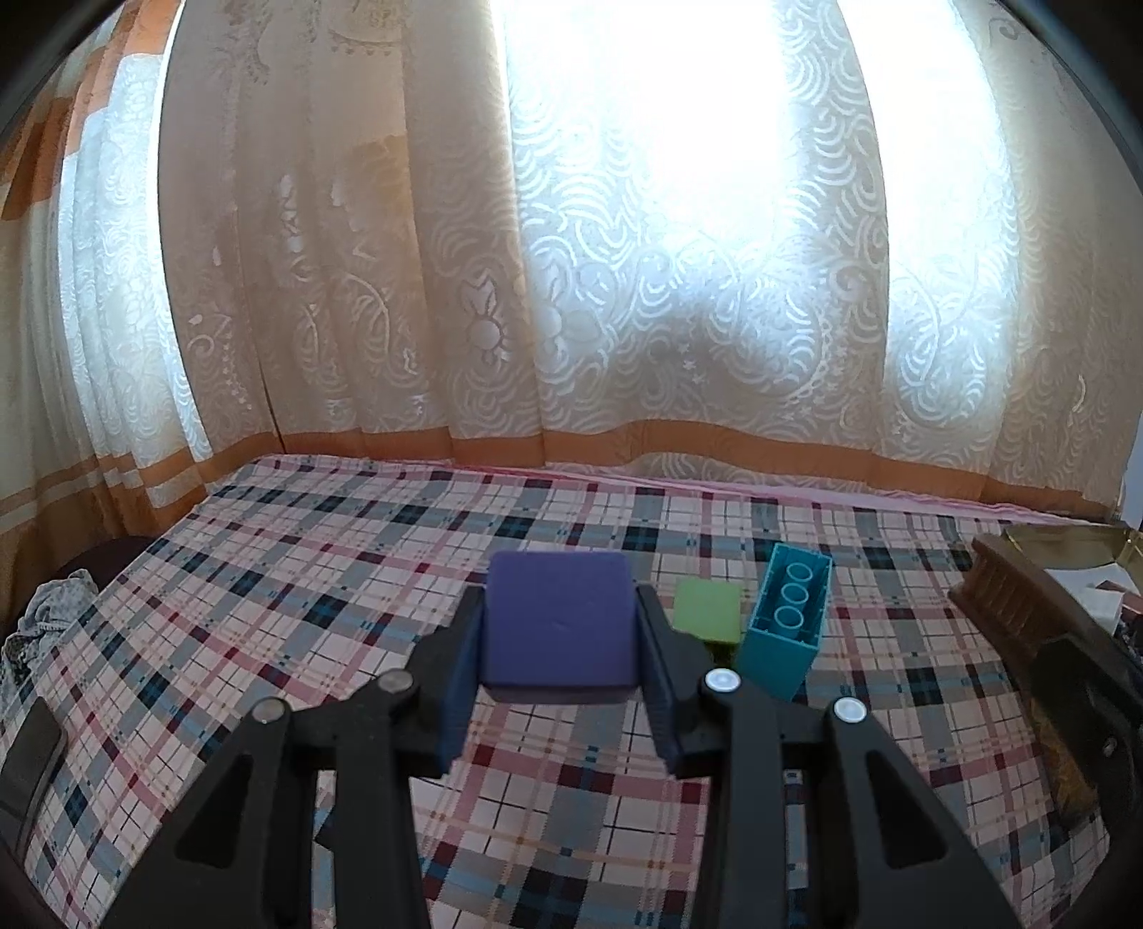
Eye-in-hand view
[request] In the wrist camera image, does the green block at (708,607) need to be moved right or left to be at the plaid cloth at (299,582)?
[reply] left
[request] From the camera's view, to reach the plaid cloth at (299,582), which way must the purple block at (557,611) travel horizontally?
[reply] left
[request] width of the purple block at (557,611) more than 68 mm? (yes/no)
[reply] no
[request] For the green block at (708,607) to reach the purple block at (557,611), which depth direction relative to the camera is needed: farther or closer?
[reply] closer
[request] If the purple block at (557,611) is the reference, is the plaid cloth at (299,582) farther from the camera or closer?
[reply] farther
